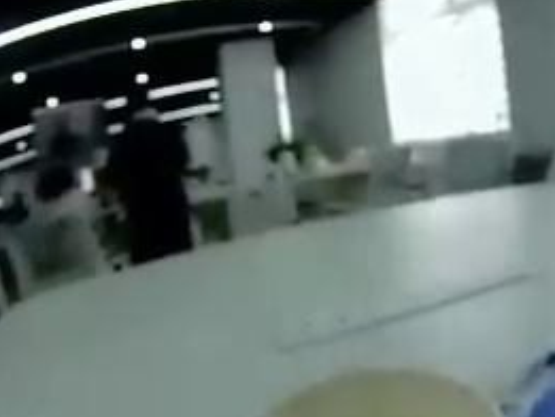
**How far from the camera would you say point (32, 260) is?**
The distance between the camera and point (32, 260) comes out to 7.1 ft.

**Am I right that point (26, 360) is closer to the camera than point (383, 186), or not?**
Yes

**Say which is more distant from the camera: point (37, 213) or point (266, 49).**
Given point (37, 213) and point (266, 49), the farther one from the lens is point (266, 49).

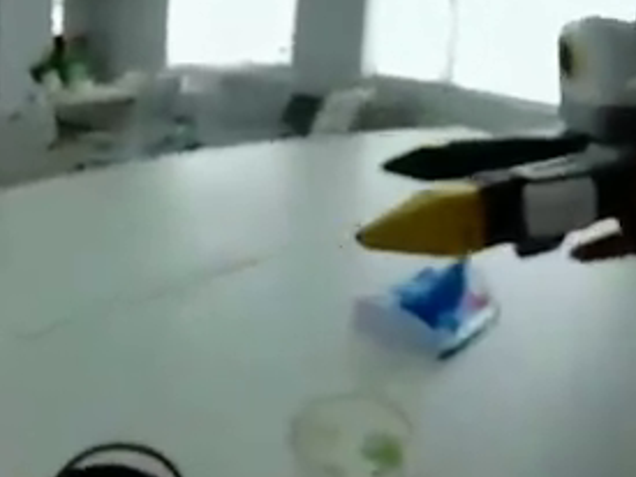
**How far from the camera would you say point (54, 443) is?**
The distance between the camera and point (54, 443) comes out to 0.9 ft.

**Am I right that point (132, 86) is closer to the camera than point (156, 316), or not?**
No

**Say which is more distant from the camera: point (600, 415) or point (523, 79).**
Given point (600, 415) and point (523, 79), the farther one from the lens is point (523, 79).

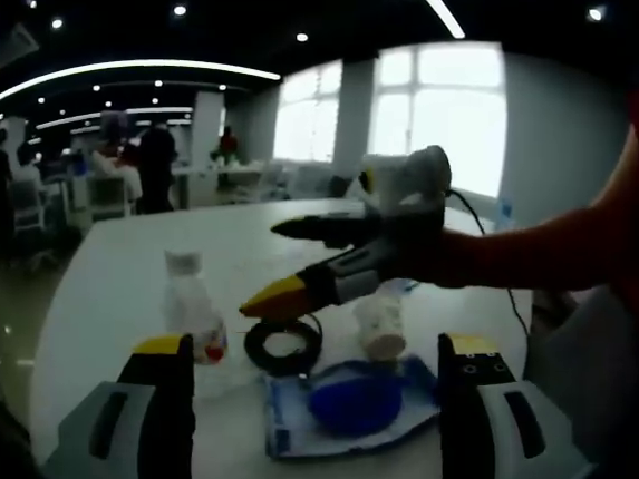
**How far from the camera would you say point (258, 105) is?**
The distance between the camera and point (258, 105) comes out to 15.5 ft.

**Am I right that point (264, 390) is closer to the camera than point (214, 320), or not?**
No

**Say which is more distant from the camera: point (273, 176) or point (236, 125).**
Given point (273, 176) and point (236, 125), the farther one from the lens is point (236, 125).

